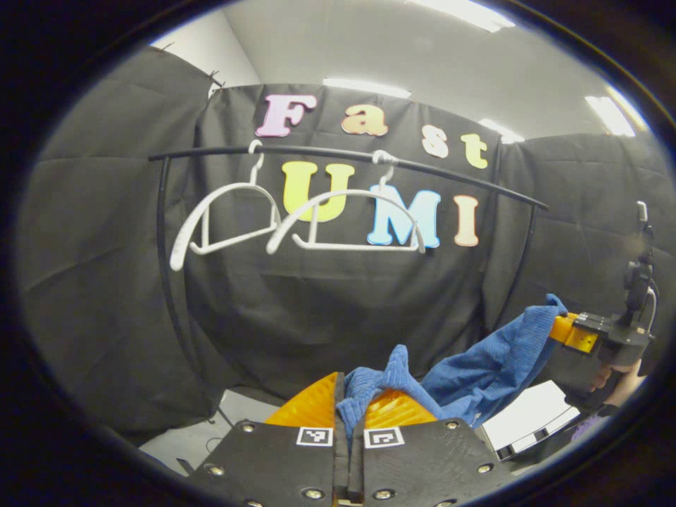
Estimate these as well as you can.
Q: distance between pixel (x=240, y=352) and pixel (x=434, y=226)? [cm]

133.7 centimetres

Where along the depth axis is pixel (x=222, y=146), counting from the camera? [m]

0.968 metres

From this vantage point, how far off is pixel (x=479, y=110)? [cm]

174.9 centimetres

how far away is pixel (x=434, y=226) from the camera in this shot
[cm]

108.9 centimetres

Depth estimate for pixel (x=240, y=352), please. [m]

1.089 metres

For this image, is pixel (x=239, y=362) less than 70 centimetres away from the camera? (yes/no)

no

